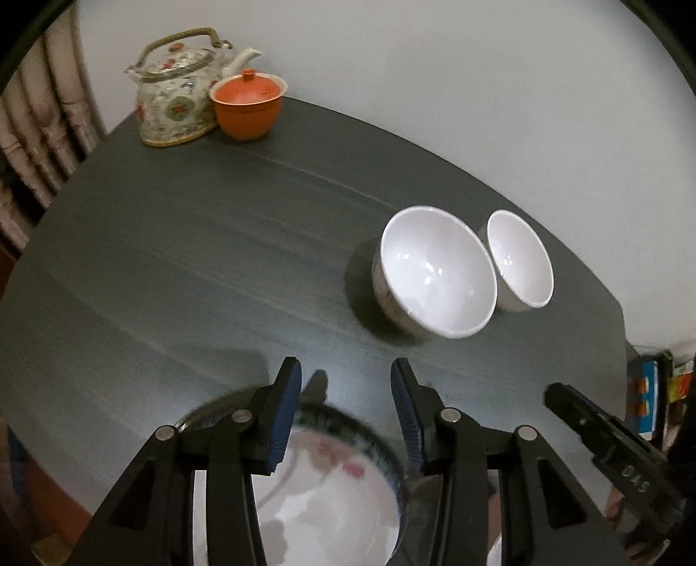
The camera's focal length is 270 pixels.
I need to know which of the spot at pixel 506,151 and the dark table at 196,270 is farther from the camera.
The spot at pixel 506,151
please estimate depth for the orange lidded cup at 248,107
Roughly 21.5 cm
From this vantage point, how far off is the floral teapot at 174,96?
Roughly 18.9 cm
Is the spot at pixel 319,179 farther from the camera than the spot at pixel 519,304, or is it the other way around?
The spot at pixel 319,179
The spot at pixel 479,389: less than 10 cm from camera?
Nope
